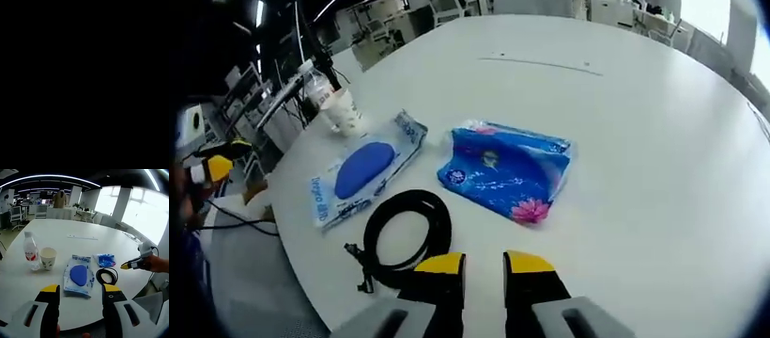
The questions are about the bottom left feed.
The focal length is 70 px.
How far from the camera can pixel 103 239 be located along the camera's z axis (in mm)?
753

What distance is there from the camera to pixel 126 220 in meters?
2.488

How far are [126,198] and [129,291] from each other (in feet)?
11.348

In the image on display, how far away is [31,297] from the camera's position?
0.177m

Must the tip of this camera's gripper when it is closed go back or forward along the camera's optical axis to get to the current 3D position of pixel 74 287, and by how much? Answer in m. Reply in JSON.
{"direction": "forward", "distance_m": 0.137}

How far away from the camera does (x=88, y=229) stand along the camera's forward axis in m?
0.880

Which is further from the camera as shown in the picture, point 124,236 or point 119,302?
point 124,236

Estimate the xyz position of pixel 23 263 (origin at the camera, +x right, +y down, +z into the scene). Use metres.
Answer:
(-0.297, 0.048, 0.271)

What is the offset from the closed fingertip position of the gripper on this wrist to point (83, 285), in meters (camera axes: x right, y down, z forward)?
(0.006, 0.077, 0.157)

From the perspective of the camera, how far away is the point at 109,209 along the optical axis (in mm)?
3309

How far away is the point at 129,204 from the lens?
7.120ft

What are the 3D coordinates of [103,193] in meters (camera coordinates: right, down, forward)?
(1.212, -3.741, 3.426)

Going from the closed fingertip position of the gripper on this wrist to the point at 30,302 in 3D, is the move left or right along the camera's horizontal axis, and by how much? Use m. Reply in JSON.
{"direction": "left", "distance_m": 0.049}

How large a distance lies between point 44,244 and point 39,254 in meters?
0.215

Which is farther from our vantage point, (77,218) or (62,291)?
(77,218)

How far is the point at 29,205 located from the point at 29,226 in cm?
539.8

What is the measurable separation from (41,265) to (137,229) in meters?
2.975

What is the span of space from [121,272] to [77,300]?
31.8cm

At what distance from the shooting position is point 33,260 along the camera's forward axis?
0.235 meters

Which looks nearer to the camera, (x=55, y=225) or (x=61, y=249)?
(x=61, y=249)

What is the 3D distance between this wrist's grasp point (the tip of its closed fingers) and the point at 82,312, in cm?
16.7

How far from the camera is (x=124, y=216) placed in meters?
2.548

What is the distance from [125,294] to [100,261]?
0.239m

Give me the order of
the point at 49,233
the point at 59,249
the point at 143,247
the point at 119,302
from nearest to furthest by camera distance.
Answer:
the point at 119,302 → the point at 143,247 → the point at 59,249 → the point at 49,233

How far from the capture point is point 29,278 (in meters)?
0.228

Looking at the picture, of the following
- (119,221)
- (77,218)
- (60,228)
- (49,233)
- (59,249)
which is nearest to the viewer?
(59,249)

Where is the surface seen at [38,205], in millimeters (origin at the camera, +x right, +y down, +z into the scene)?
(-1583, -1676, 1828)
